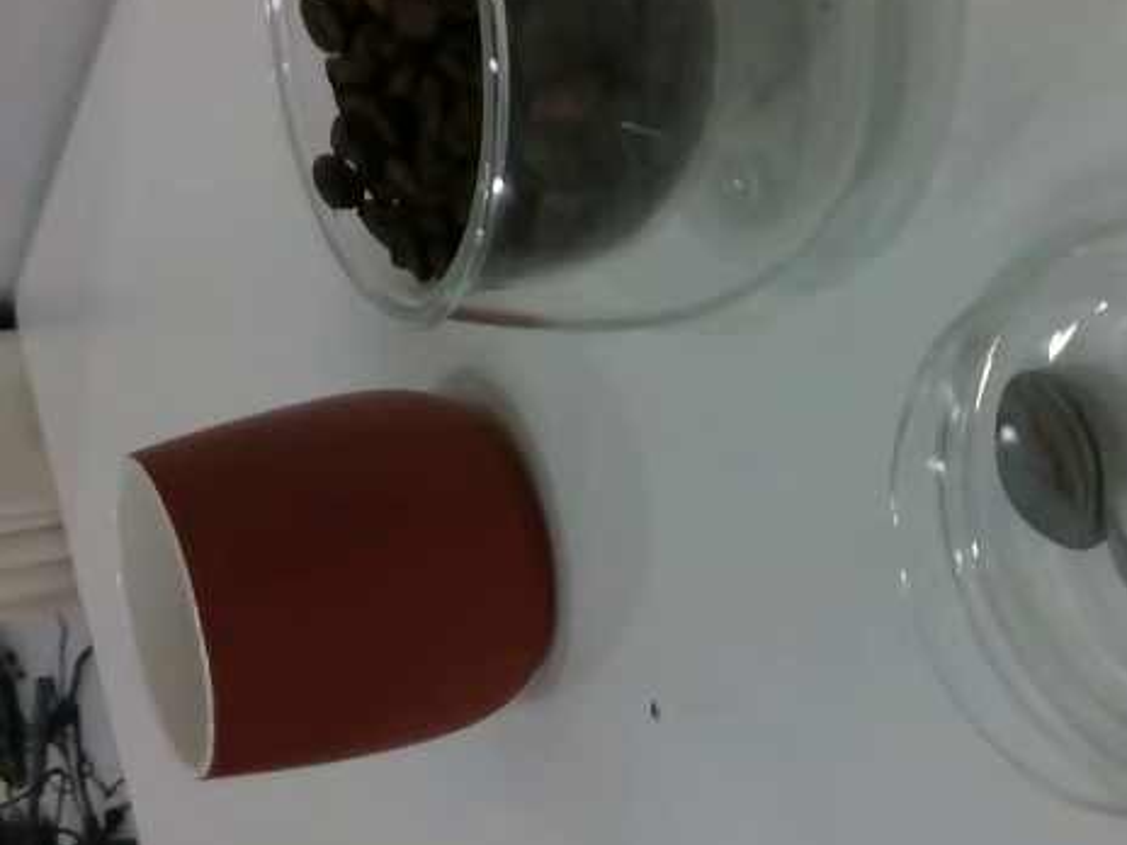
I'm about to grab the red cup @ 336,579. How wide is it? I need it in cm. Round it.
11 cm

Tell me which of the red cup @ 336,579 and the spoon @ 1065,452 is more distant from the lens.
the red cup

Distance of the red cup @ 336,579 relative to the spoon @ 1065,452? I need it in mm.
192 mm

